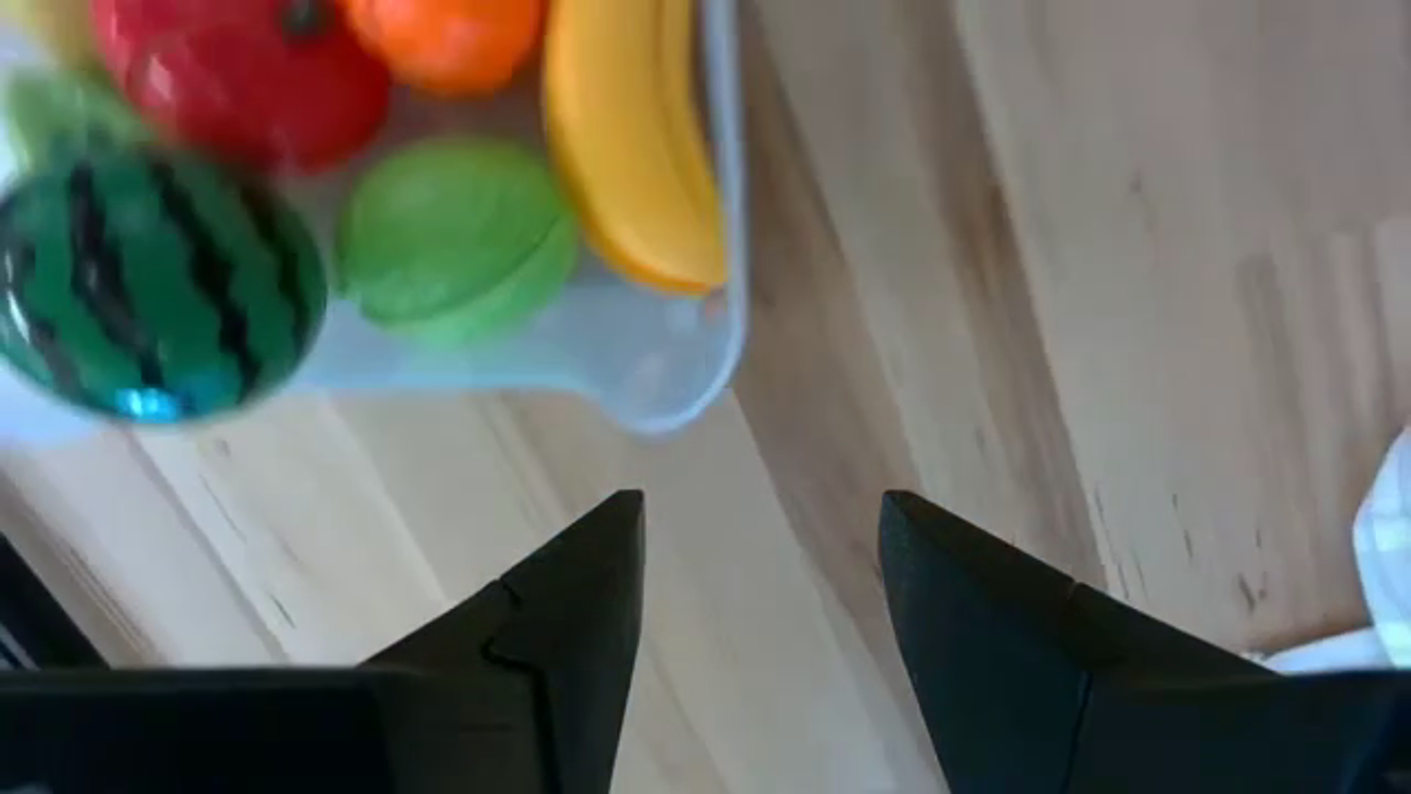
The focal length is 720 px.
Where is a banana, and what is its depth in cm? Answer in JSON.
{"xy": [620, 47], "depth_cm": 14.9}
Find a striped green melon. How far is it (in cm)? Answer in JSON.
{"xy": [164, 287], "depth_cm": 13.6}
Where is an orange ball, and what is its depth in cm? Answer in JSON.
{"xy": [453, 45], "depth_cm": 15.2}
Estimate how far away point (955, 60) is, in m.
0.170
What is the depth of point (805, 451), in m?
0.220
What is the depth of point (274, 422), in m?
0.247
